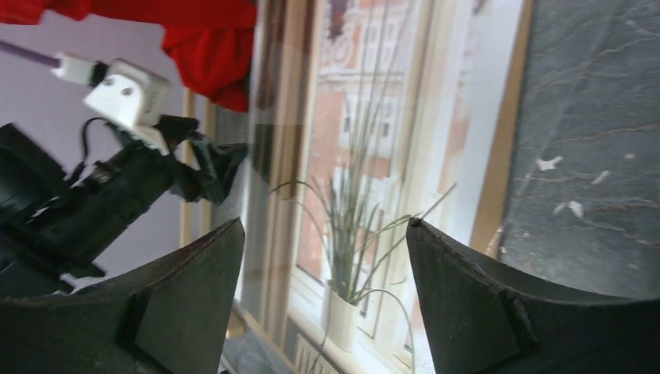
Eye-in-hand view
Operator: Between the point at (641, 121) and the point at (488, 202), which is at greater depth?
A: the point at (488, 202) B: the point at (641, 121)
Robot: A: the point at (488, 202)
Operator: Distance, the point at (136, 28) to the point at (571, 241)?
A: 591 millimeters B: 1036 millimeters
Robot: A: 591 millimeters
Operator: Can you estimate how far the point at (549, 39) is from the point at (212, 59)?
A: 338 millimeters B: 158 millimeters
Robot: A: 338 millimeters
